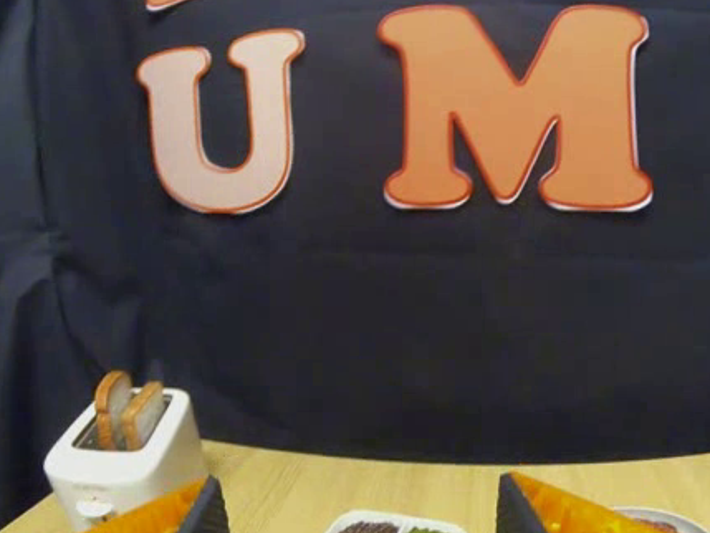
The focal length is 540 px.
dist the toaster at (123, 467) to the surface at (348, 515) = 28.8 cm.
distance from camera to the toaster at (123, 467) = 45.5 cm.
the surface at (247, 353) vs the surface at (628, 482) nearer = The surface at (628, 482).
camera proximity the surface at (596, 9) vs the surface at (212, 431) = The surface at (596, 9).
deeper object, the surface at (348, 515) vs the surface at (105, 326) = The surface at (105, 326).
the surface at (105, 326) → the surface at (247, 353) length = 31.3 cm.
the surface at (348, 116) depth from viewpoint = 72.7 cm.
